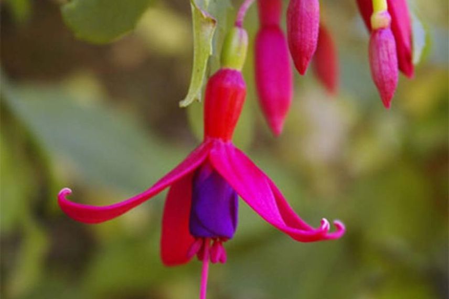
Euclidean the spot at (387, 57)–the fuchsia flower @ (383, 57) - 0.1 cm
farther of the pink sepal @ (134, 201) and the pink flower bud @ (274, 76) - The pink flower bud
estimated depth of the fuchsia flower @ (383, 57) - 28.9 cm
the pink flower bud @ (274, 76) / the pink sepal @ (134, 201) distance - 6.0 cm
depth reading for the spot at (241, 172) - 28.1 cm
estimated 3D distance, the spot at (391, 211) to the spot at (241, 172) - 20.1 cm
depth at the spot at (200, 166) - 28.9 cm
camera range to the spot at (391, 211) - 47.4 cm
